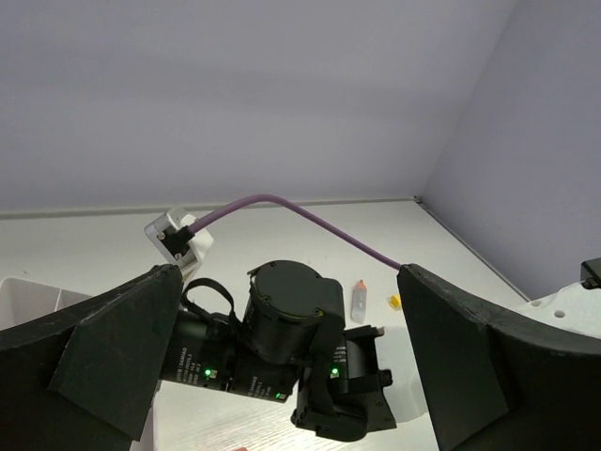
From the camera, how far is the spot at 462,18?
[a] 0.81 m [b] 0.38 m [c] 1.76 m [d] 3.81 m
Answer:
a
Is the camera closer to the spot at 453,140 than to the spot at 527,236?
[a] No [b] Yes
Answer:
a
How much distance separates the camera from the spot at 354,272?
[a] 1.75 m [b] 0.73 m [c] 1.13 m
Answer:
b
